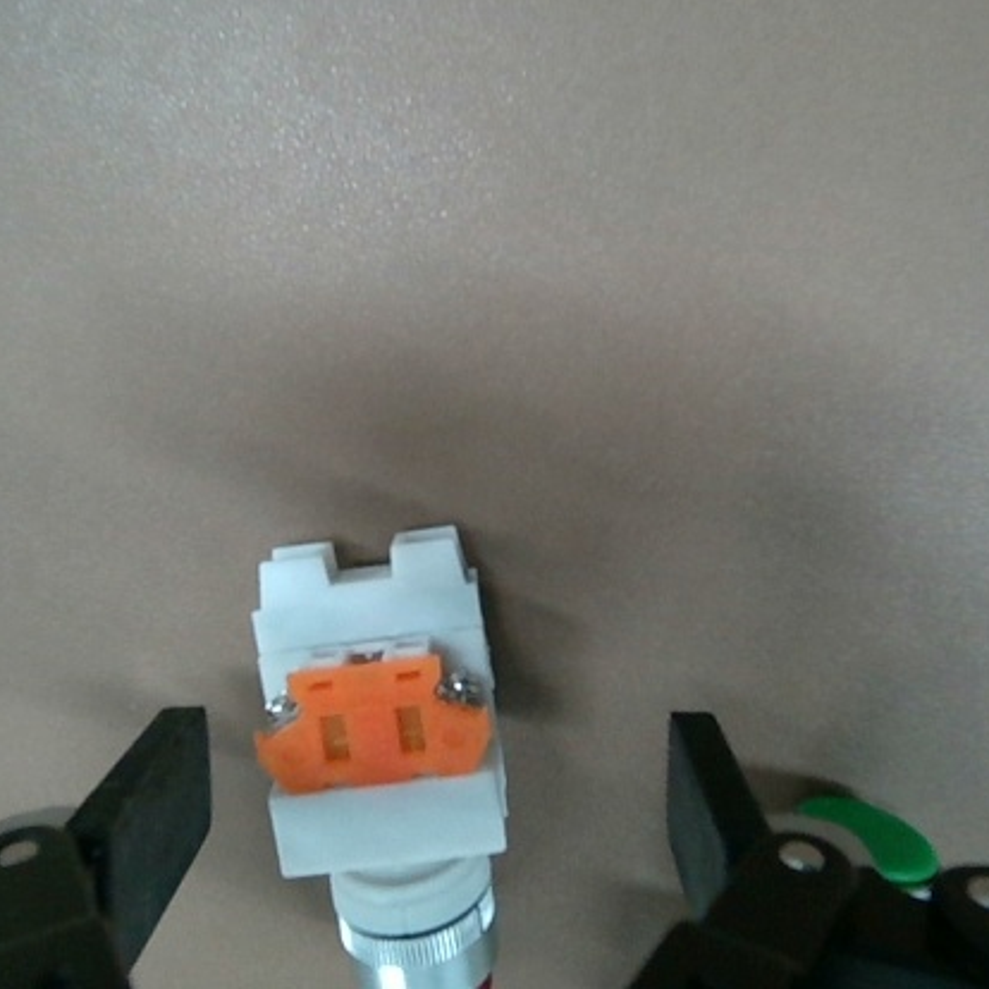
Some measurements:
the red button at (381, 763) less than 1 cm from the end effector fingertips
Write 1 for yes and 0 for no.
0
